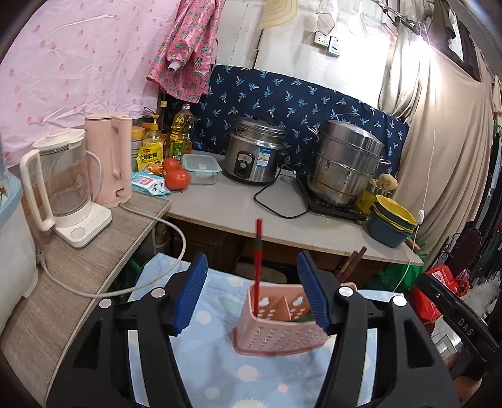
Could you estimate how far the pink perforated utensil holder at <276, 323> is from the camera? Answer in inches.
8.1 inches or so.
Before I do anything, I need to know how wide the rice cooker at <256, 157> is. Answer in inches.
My estimate is 9.0 inches.
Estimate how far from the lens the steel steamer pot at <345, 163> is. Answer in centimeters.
Depth: 65.0 centimeters.
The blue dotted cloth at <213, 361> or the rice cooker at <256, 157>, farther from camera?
The more distant is the rice cooker.
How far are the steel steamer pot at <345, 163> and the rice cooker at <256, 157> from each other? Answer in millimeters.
Around 348 millimeters.
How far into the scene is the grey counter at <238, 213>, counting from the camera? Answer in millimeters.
Around 613 millimeters.
